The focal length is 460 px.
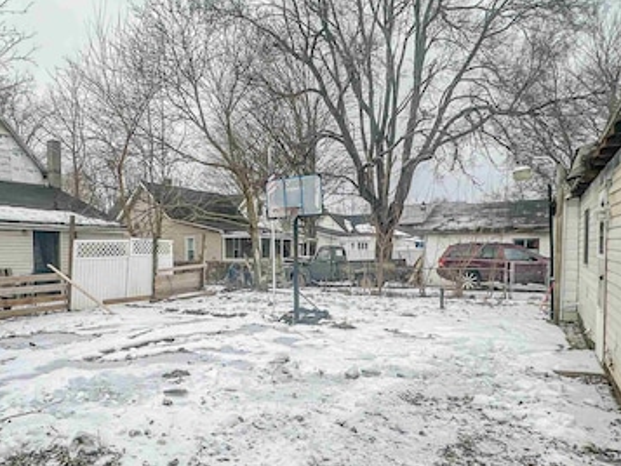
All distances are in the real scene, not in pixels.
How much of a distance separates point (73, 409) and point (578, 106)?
649 inches

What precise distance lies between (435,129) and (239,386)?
525 inches

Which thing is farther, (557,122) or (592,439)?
(557,122)

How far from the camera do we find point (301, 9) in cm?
1581

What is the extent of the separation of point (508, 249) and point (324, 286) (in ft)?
22.1

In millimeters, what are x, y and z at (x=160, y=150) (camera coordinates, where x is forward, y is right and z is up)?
(15496, -5298, 2861)

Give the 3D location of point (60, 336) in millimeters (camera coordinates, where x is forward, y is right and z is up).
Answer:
(6653, -4064, -1669)

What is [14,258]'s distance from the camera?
12.3 metres

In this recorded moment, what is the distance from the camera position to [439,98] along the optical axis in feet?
55.8

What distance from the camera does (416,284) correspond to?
58.3 feet

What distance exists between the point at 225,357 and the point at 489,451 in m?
3.29

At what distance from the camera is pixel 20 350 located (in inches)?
223

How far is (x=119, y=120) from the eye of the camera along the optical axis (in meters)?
15.6

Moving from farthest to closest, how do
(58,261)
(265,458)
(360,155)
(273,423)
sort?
1. (360,155)
2. (58,261)
3. (273,423)
4. (265,458)

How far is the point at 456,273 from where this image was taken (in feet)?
48.5

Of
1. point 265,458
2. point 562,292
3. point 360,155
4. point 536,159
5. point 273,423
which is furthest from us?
point 536,159

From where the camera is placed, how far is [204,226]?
23.3 metres

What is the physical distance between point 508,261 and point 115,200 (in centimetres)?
1790

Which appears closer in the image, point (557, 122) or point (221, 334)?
point (221, 334)

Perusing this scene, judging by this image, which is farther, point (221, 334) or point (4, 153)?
point (4, 153)

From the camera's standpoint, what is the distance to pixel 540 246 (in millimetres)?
22743

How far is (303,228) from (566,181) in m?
19.3

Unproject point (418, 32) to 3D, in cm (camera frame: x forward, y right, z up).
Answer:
(1602, 313, 624)
